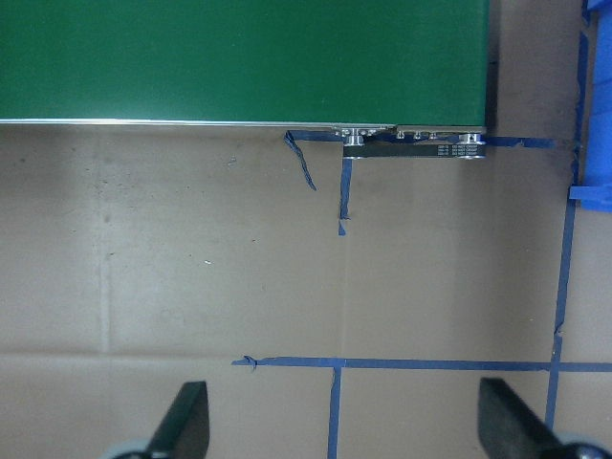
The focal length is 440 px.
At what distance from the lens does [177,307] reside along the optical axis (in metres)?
0.473

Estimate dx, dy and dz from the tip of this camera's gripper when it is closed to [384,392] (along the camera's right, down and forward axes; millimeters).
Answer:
(72, 121, 327)

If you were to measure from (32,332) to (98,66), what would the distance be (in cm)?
28.9

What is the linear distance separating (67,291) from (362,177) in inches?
13.11

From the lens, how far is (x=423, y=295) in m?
0.477

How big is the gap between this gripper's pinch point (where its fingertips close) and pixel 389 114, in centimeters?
28.1

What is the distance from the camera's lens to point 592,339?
48.7cm

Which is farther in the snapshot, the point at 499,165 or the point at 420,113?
the point at 499,165

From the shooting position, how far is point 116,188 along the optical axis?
459 mm

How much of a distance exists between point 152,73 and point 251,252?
0.196 m

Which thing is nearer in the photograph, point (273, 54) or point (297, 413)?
point (273, 54)

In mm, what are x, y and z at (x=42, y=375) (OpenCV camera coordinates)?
(-286, 157, 477)

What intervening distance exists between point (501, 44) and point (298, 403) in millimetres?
433

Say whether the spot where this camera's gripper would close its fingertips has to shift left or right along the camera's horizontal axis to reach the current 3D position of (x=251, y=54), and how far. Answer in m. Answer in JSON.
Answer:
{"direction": "left", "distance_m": 0.061}

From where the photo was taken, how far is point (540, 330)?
484 mm

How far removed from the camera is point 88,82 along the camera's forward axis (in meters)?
0.381

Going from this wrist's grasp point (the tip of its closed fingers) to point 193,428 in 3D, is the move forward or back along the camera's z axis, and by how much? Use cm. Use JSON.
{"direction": "back", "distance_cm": 3.2}

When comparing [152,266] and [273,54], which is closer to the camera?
[273,54]

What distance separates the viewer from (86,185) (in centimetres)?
45.8

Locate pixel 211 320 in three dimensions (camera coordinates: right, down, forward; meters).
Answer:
(-0.103, 0.098, 0.475)

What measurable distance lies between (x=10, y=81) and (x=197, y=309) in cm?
27.1

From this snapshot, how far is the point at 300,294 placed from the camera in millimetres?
475

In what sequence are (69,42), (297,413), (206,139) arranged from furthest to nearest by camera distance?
(297,413) > (206,139) > (69,42)

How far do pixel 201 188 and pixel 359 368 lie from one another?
256mm

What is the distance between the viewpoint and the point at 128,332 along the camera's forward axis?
475 millimetres

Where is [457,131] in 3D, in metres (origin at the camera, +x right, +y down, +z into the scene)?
(0.129, -0.085, 0.385)

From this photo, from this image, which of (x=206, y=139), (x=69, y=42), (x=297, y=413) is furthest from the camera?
(x=297, y=413)
